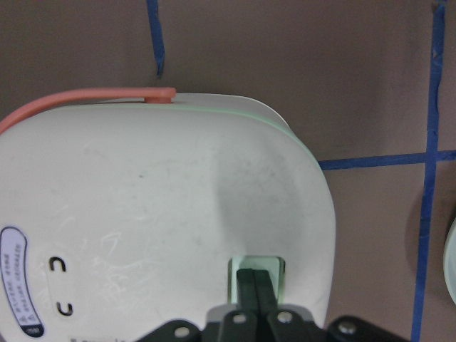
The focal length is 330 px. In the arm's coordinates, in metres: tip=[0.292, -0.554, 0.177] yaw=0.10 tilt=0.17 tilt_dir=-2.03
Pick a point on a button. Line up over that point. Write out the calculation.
Button: pixel (256, 262)
Going straight down, the gripper lands at: (258, 187)
Gap right in the picture ≈ 0.001 m
Gap up in the picture ≈ 0.020 m (measured parallel to the ground, though from here the point appears below the landing spot)
Picture right, in the arm's axes = (cos(yaw), sin(yaw)) = (cos(0.10), sin(0.10)) = (0.995, 0.100)
Picture up, in the arm's axes = (-sin(yaw), cos(yaw)) = (-0.100, 0.995)
Move = gap right × picture right + gap up × picture up = 0.001 × (0.995, 0.100) + 0.020 × (-0.100, 0.995) = (-0.001, 0.020) m
Goal = tip + move = (0.292, -0.554) + (-0.001, 0.020) = (0.291, -0.534) m
Distance to move = √((-0.001)² + 0.020²) = 0.02002 m
Lined up to begin with (within 0.02 m)? 0.02002 ≥ 0.02, so no
